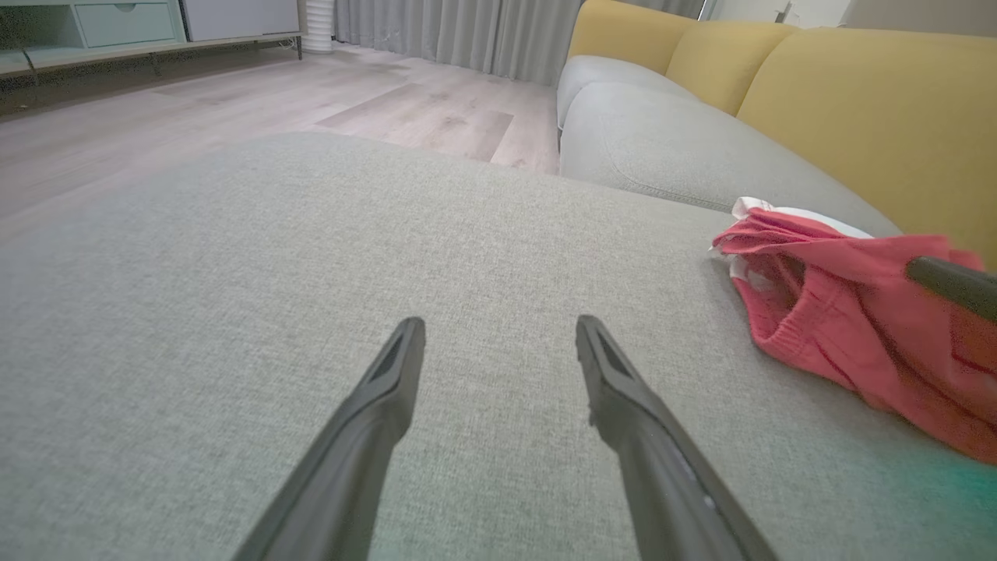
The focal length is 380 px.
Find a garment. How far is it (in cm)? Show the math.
Position in the image: (849, 312)
Endpoints: (839, 383), (913, 235)
Apparent span = √((913 − 839)² + (383 − 235)²) = 165 px
True span ≈ 7.9 cm
Distance = focal length × true span ÷ apparent span = 380 × 7.9 ÷ 165 = 18.2 cm
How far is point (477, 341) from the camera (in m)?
0.189
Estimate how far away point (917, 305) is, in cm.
17.1
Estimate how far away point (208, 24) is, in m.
1.671
